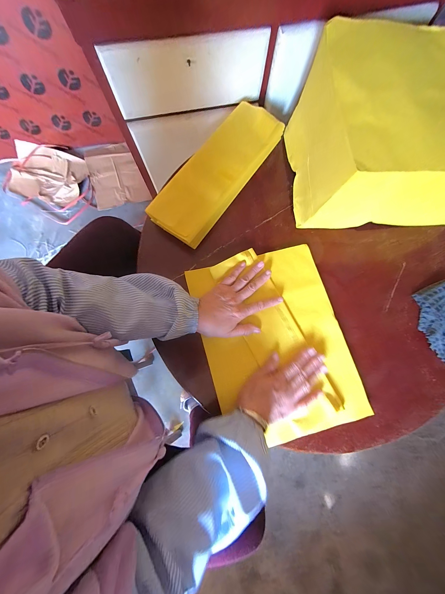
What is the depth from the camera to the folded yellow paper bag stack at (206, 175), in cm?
45.1
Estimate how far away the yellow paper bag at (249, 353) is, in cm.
40.7
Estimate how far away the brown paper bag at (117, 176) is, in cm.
102.5
